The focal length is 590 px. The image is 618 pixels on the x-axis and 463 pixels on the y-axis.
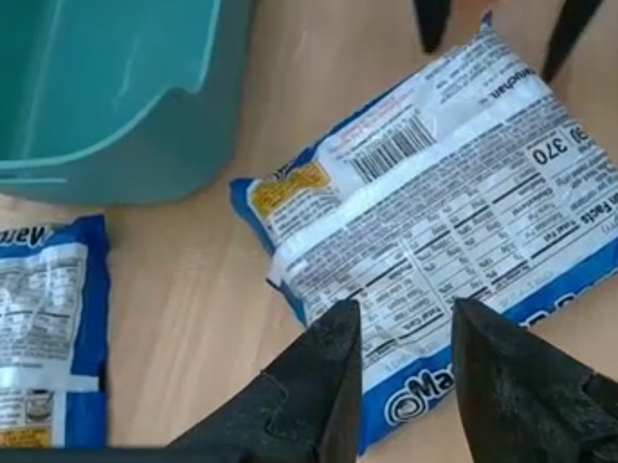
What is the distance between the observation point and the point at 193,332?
0.824ft

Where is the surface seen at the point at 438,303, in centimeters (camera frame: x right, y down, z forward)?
(4.3, 2.4, 19.0)

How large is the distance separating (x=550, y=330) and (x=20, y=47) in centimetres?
28.9

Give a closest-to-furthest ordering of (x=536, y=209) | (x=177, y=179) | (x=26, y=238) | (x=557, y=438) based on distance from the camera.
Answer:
(x=557, y=438)
(x=536, y=209)
(x=177, y=179)
(x=26, y=238)

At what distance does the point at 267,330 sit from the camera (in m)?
0.241

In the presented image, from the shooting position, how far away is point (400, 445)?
0.213 metres

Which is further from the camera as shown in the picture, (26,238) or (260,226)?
(26,238)

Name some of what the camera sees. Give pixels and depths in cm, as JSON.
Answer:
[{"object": "bin", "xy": [44, 36], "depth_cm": 32.0}]

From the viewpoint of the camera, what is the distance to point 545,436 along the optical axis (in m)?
0.065

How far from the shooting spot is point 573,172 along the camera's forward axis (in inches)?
7.45

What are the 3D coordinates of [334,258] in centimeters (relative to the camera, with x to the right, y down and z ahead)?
(0.9, 0.9, 20.1)

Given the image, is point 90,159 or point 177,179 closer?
point 90,159

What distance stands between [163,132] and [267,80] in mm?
86

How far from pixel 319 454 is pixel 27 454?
0.102 feet

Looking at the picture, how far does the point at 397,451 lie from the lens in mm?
212

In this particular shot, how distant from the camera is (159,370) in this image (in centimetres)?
25.1

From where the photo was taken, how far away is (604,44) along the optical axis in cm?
23.2

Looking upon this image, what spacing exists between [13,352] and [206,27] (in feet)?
0.562
